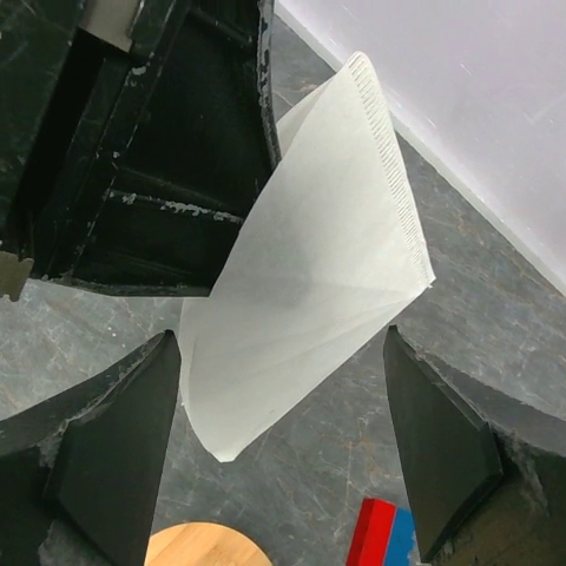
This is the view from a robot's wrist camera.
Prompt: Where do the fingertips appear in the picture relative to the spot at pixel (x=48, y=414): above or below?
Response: Above.

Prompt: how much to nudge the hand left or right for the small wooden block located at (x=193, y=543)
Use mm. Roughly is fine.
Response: 59 millimetres left.

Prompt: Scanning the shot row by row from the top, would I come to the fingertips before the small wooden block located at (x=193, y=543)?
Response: Yes.

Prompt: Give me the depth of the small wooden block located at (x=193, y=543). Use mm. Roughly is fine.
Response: 332 millimetres.

